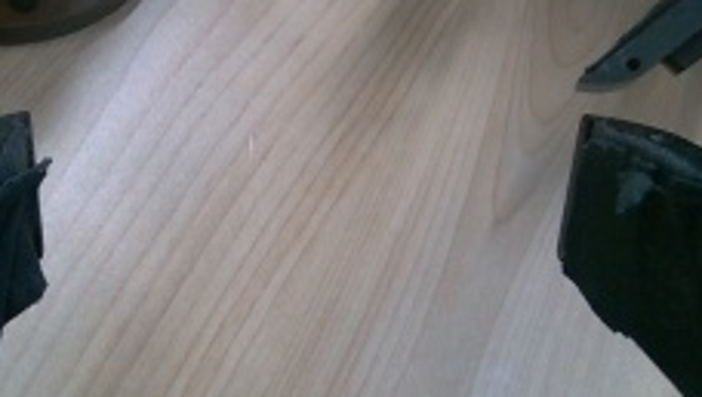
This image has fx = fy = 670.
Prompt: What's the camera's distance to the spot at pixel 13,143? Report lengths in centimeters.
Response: 8.3 centimeters

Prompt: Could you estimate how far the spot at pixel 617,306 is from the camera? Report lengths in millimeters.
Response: 96 millimeters

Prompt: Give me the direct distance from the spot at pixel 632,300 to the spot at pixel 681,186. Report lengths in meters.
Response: 0.017 meters

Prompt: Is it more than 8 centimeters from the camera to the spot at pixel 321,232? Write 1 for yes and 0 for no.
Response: 1

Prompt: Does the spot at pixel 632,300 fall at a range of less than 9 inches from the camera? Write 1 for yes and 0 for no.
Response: 1

